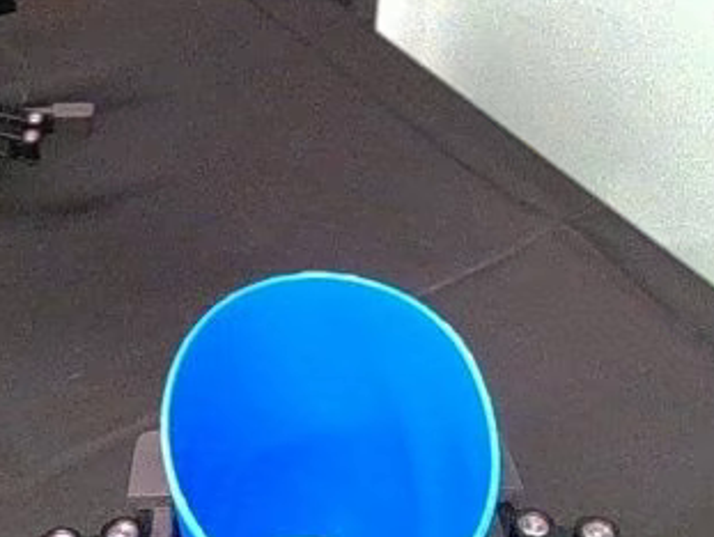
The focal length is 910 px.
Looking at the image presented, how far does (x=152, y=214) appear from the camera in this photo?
48.7 centimetres

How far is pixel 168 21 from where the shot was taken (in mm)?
639

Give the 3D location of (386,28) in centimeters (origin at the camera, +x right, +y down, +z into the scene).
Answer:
(3.6, -29.9, 111.5)

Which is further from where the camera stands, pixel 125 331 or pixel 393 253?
pixel 393 253

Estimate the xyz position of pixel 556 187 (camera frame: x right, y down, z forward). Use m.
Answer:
(0.114, -0.048, 0.533)

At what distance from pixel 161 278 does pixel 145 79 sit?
18.7 centimetres

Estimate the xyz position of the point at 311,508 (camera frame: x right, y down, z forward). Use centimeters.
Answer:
(-1.1, 5.5, 21.5)

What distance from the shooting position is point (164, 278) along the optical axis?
45.3cm

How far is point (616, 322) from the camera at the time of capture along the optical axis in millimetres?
459

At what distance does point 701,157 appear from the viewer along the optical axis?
79.0 centimetres

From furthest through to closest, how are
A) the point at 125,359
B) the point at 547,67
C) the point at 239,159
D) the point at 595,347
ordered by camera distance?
the point at 547,67 → the point at 239,159 → the point at 595,347 → the point at 125,359

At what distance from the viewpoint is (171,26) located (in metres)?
0.63

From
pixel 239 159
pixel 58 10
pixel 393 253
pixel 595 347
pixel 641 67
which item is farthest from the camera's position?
pixel 641 67

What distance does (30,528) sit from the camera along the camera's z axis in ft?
1.15

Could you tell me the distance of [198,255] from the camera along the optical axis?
1.531 ft

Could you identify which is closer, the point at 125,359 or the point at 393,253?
the point at 125,359

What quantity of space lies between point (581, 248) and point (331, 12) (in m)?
0.28

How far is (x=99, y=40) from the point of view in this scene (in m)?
0.61

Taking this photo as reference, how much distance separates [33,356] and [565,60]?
2.084ft

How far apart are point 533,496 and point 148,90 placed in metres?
0.35

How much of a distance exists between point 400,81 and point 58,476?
352 mm

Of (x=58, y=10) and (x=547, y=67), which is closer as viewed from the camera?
(x=58, y=10)

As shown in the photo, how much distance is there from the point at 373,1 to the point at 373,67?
1.115 ft
